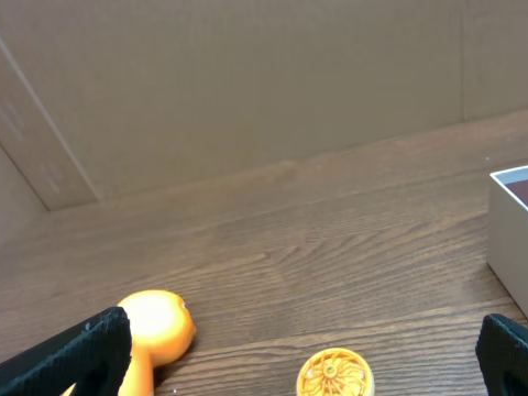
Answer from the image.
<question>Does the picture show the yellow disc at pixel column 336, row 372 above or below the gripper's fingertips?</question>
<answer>Below</answer>
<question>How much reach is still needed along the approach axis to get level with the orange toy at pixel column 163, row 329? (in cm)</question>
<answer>13.5</answer>
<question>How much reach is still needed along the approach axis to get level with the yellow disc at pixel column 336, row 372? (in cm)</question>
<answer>9.1</answer>
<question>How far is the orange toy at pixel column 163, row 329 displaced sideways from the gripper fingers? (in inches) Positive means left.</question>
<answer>+4.5</answer>
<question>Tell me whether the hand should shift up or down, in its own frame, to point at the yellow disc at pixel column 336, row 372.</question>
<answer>down</answer>
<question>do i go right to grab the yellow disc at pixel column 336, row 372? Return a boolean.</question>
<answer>True</answer>
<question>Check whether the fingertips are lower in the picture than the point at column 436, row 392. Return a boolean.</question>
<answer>False</answer>
